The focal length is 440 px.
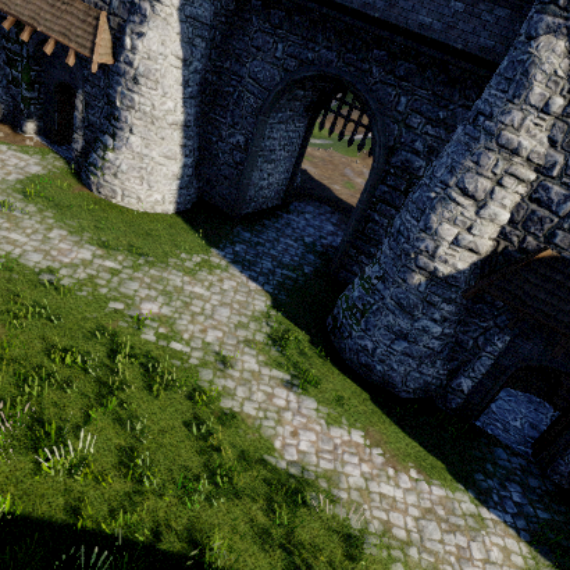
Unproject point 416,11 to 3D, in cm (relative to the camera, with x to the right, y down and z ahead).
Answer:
(375, -774, 1299)

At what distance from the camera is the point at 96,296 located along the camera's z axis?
1219 cm

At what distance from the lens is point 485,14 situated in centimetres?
1216

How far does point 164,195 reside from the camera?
17144 millimetres

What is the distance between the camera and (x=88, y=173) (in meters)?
17.1

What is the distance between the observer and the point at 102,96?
16.6m

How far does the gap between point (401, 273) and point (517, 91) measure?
4829 mm

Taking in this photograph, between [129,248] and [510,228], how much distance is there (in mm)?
11248

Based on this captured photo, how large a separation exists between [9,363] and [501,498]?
11774 millimetres

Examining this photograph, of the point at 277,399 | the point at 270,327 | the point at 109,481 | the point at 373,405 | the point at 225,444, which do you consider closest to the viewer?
the point at 109,481

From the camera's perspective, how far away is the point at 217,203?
1949 cm

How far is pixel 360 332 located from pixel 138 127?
1038 cm

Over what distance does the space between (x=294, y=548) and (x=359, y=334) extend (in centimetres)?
625

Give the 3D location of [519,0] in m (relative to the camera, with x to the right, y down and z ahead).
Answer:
(6.02, -7.26, 11.70)

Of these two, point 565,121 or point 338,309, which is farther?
point 338,309

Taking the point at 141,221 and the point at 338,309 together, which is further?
the point at 141,221

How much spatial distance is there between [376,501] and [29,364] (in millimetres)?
8091

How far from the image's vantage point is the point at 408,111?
14.3 meters

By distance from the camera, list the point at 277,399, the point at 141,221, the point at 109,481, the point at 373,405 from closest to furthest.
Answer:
the point at 109,481 → the point at 277,399 → the point at 373,405 → the point at 141,221

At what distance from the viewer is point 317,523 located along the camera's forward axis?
8.63 meters

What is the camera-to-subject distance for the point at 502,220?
10.7 m

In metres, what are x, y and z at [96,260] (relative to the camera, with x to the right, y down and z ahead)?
(-5.70, -0.69, 13.56)

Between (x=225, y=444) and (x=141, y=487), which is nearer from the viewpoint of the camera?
(x=141, y=487)
